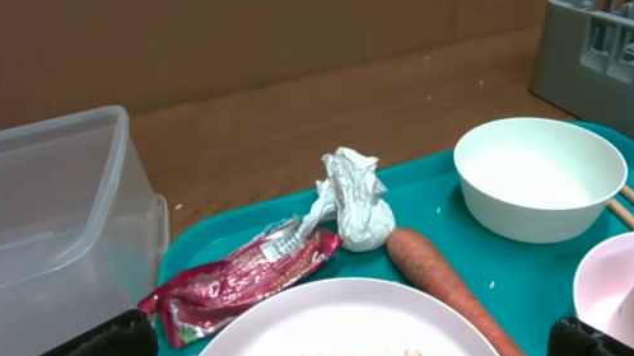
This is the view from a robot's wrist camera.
the spot at pixel (97, 59) depth estimate	55.8 centimetres.
the spot at pixel (222, 338) observed depth	24.9 centimetres.
relative depth the spot at pixel (302, 19) wrt the spot at pixel (63, 317)	34.3 centimetres.
depth reading for the spot at pixel (269, 31)	57.5 centimetres.
